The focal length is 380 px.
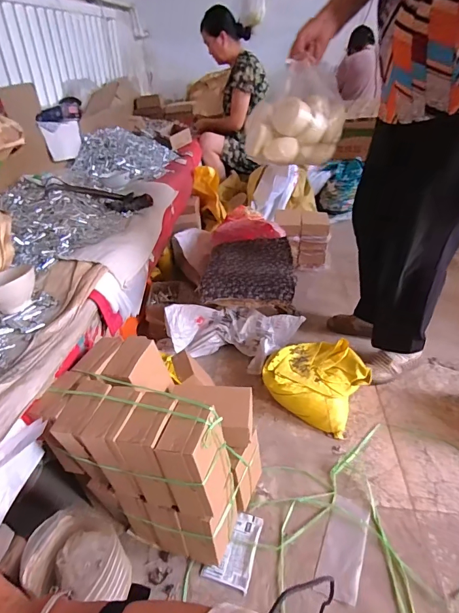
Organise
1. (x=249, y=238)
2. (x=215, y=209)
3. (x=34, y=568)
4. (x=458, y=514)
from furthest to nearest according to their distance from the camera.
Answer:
(x=215, y=209), (x=249, y=238), (x=458, y=514), (x=34, y=568)

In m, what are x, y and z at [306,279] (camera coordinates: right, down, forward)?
(0.352, -0.121, 1.781)

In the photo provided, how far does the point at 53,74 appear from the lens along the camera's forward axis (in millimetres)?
2044

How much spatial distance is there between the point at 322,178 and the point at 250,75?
2.329 ft

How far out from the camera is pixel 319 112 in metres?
0.910

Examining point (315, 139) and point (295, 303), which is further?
point (295, 303)

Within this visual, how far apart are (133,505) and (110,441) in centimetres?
20.8

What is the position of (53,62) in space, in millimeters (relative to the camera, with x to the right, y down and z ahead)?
(-949, -1302, 2040)

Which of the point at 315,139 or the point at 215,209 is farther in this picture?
the point at 215,209

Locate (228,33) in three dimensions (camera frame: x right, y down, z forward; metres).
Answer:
(-0.016, -1.560, 2.273)

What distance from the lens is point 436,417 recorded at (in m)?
1.097

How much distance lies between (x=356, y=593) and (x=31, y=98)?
1.998 m

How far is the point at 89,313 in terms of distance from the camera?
888mm

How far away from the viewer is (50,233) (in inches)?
44.44

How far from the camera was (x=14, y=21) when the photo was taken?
1710 mm

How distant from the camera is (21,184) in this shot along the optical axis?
1.413 meters

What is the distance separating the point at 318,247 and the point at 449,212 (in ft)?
2.899

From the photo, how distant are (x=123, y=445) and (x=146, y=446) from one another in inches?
1.74

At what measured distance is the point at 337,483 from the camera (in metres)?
0.904

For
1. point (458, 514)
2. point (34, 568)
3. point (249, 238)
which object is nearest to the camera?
point (34, 568)

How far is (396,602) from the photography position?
71.3cm

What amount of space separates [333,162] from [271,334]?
1.483 m

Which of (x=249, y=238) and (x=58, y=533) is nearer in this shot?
(x=58, y=533)
